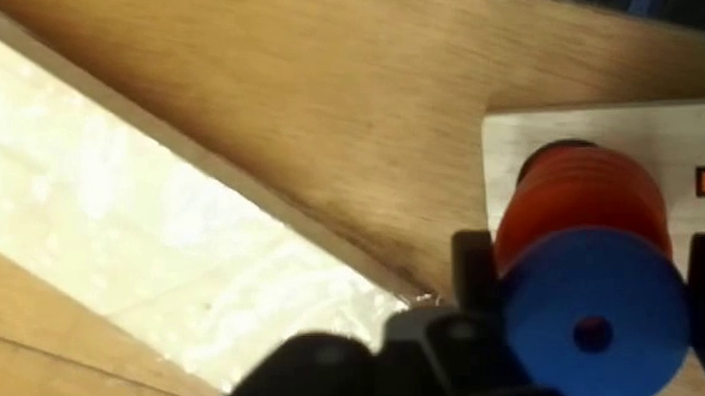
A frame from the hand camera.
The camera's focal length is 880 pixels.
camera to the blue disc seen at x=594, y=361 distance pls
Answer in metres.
About 0.159m.
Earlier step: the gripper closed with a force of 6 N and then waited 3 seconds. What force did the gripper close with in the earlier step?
The gripper closed with a force of 6 N.
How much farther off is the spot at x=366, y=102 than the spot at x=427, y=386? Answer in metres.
About 0.117m.
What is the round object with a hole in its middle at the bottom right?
a blue disc
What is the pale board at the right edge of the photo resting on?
a brown wooden surface
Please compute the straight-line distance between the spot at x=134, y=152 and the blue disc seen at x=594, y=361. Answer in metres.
About 0.130m.
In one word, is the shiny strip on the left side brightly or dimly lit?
Brightly
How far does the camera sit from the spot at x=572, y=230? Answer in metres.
About 0.162m.
